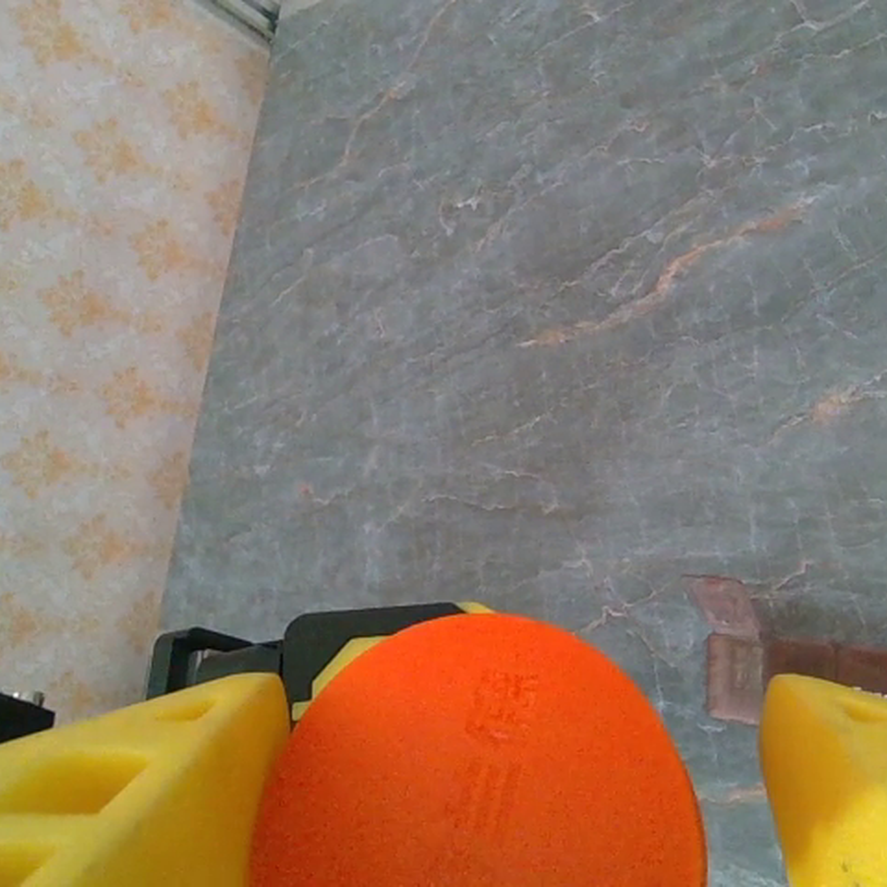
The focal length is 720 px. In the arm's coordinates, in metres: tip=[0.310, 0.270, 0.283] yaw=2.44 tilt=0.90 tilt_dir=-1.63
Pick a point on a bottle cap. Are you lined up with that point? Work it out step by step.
Bottle cap: at (468, 732)
Where the gripper would land, going straight down: (525, 709)
Gap right in the image ≈ 0.006 m (measured parallel to the ground, though from here the point appears left of the landing spot)
Gap up in the image ≈ 0.000 m
Image right, in the arm's axes = (cos(yaw), sin(yaw)) = (cos(2.44), sin(2.44)) = (-0.764, 0.645)
Image up, in the arm's axes = (-sin(yaw), cos(yaw)) = (-0.645, -0.764)
Move = gap right × image right + gap up × image up = 0.006 × (-0.764, 0.645) + 0.000 × (-0.645, -0.764) = (-0.005, 0.004) m
Target = tip + move = (0.310, 0.270) + (-0.005, 0.004) = (0.305, 0.274) m
Distance to move = √((-0.005)² + 0.004²) = 0.006 m
Lined up (within 0.02 m)? 0.006 < 0.02, so yes
